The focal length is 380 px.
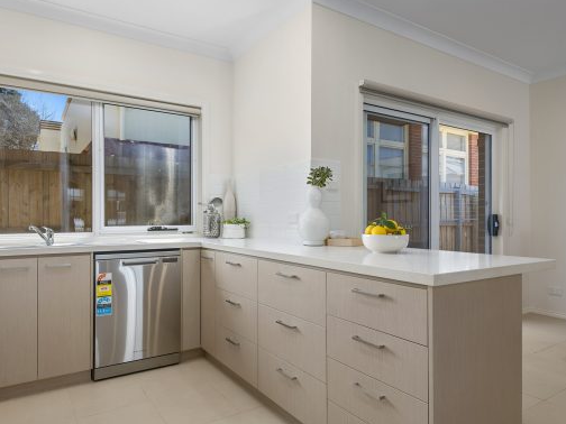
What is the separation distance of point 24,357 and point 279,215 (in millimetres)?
1920

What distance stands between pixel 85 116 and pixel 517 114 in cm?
440

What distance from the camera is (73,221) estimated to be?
2.90 meters

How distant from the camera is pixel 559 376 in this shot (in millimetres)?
2758

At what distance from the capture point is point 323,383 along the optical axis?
179cm

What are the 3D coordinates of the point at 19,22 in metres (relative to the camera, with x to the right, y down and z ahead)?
(-1.90, -1.37, 2.58)

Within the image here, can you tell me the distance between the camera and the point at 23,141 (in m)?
2.71

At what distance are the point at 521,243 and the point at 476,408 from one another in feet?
11.5

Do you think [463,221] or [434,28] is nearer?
[434,28]

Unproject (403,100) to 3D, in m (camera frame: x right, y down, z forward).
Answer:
(1.02, -0.96, 3.36)

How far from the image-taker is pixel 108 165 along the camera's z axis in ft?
10.1

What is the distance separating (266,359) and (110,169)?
2.03m

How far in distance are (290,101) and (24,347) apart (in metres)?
2.40

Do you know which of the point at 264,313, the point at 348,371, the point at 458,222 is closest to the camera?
the point at 348,371

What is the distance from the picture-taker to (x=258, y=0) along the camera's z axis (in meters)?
2.74

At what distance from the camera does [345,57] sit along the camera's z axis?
2.87 metres

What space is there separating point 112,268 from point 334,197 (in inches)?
63.7

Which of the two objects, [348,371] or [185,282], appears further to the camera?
[185,282]

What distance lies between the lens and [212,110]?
3507 mm

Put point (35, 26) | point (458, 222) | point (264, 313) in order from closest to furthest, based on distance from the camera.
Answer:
point (264, 313) < point (35, 26) < point (458, 222)

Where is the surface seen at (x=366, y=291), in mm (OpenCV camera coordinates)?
(332, 320, 1587)

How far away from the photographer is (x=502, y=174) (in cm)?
438

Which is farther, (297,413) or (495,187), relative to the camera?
(495,187)
